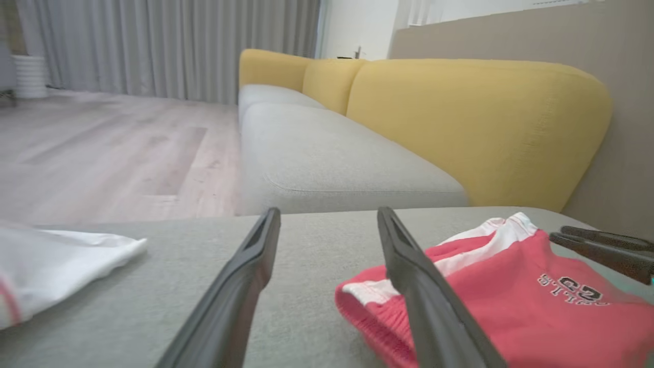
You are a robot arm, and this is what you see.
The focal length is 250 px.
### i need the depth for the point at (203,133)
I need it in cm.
188 cm

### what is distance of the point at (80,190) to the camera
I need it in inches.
37 in

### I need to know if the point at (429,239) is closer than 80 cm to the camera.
Yes

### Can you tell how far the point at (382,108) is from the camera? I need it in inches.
46 in

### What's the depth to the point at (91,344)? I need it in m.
0.14 m

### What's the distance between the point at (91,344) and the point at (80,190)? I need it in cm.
117 cm

